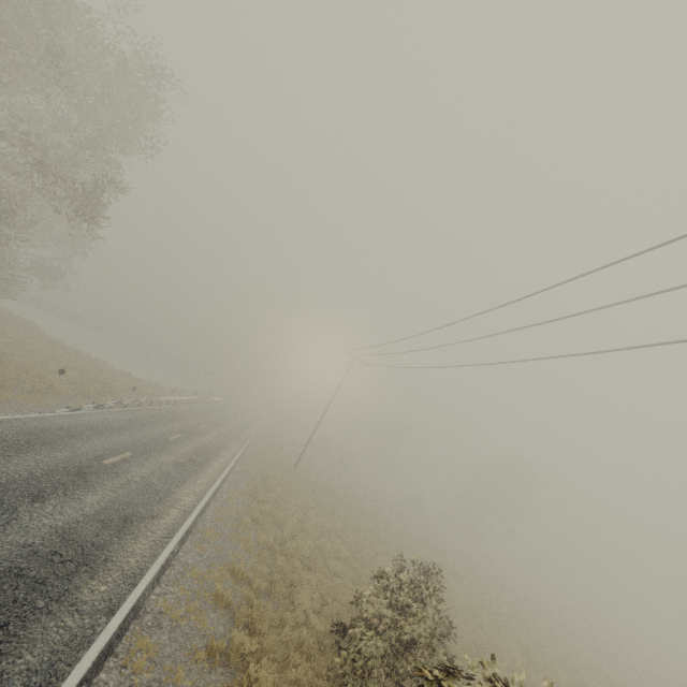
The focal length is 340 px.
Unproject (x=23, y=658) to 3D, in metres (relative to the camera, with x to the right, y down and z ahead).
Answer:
(-4.59, 4.51, 4.92)

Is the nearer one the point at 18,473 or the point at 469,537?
the point at 18,473

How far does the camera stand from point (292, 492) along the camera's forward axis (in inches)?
888

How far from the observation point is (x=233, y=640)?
7.02 metres

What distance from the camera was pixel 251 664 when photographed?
6.38 m

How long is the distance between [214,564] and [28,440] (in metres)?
7.14

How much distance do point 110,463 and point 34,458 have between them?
2.55 metres

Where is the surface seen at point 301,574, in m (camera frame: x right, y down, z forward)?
(-1.49, 8.11, 12.05)

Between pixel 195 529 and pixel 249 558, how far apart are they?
2052mm

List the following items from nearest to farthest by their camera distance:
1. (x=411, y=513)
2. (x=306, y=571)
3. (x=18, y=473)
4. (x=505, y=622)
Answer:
(x=18, y=473)
(x=306, y=571)
(x=505, y=622)
(x=411, y=513)

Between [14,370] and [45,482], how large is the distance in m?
12.0

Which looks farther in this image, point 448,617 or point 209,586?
point 448,617

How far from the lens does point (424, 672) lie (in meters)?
4.88

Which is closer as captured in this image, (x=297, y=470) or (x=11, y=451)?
(x=11, y=451)

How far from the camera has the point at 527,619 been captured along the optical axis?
75.0ft

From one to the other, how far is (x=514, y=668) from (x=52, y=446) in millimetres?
18801

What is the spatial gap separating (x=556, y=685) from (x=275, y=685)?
1377cm

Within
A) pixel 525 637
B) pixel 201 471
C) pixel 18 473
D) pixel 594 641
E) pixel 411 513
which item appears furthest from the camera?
pixel 411 513

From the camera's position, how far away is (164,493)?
40.8 feet

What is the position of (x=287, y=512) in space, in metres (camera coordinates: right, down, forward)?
(-2.90, 8.70, 17.67)

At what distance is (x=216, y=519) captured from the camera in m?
13.2

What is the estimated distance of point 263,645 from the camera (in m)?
7.35
